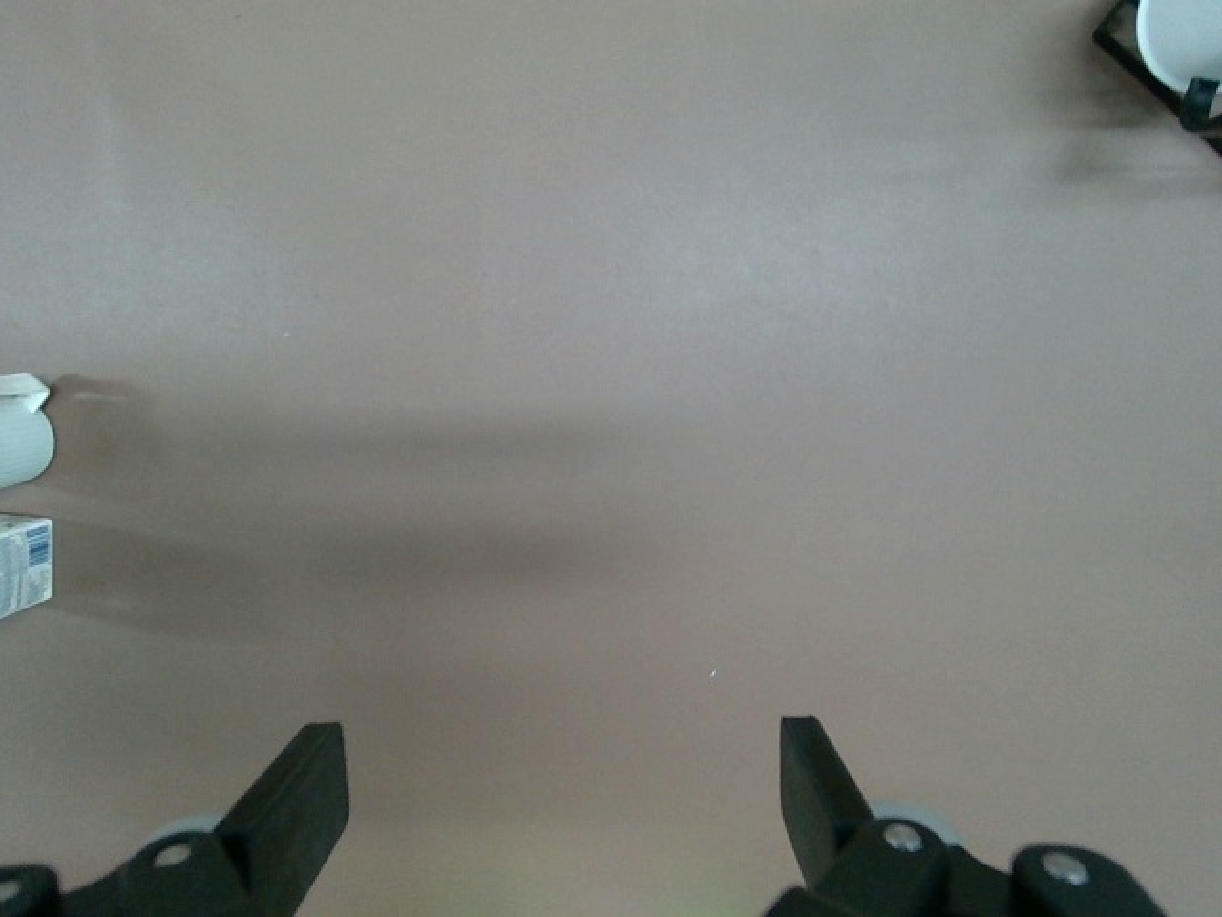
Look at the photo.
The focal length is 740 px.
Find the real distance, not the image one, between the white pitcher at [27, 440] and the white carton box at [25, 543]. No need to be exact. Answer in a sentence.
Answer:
That's roughly 9 centimetres.
